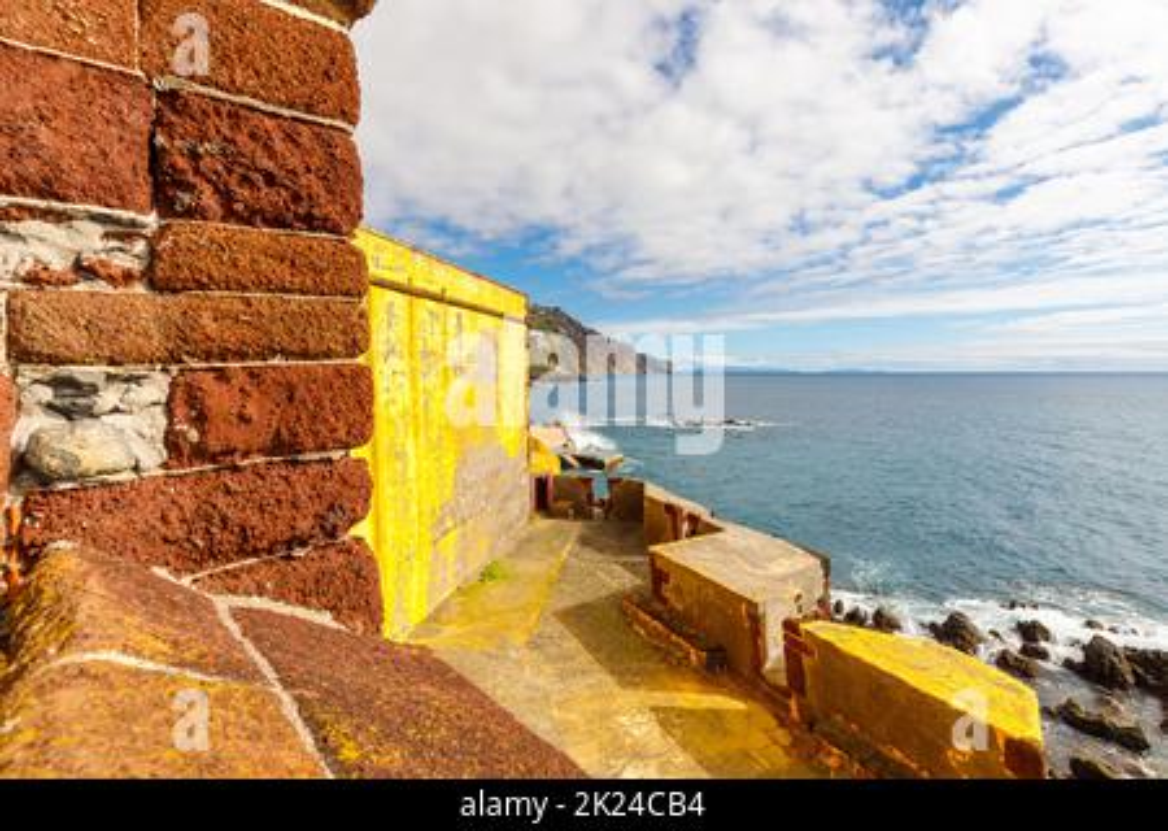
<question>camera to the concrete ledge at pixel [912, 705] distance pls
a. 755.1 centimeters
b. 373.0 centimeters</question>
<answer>b. 373.0 centimeters</answer>
